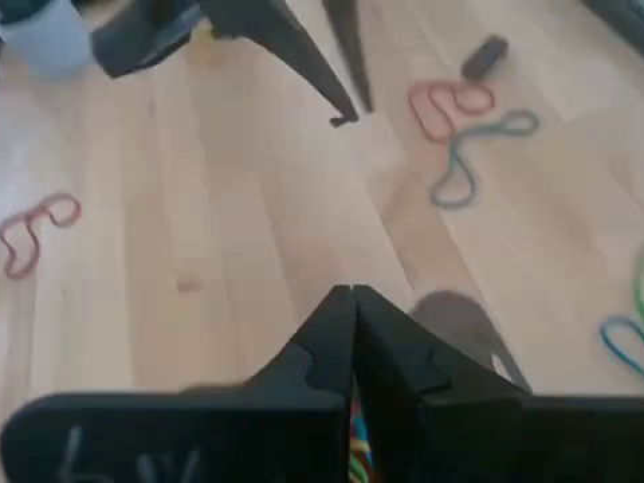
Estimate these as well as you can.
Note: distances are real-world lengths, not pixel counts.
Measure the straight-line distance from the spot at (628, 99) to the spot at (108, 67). around 42 cm
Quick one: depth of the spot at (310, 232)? around 38 cm
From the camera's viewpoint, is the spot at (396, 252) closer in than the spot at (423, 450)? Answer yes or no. no
